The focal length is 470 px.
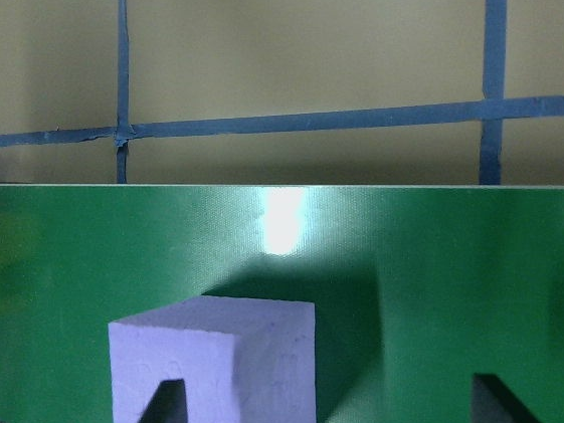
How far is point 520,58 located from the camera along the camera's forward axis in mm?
223

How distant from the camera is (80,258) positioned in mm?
256

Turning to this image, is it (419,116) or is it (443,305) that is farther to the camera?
(419,116)

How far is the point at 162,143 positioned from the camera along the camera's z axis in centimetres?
31.8

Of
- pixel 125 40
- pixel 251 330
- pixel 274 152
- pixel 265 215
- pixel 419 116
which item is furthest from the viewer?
pixel 125 40

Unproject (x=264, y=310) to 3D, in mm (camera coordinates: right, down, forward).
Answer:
(-7, 41, 192)

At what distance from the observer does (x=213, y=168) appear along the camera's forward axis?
0.301 metres

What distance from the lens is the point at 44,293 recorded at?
0.882ft

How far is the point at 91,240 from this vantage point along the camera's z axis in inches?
9.93

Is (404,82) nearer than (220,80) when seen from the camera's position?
Yes

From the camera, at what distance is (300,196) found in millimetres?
200

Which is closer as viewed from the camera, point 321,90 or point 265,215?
point 265,215

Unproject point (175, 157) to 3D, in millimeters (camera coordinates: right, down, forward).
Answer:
(-71, -36, 314)

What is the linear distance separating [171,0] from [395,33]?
6.07 inches

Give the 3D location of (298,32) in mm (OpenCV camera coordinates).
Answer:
(9, -104, 273)

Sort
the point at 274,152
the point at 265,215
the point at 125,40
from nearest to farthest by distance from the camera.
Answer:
the point at 265,215 → the point at 274,152 → the point at 125,40

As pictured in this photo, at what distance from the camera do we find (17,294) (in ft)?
0.916

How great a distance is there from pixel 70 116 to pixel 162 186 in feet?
0.555

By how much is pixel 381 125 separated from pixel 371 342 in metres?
0.121

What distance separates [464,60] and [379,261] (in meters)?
0.121

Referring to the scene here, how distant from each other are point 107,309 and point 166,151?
0.382ft

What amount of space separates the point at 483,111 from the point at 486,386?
14.7 cm

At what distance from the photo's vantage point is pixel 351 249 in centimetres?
19.1
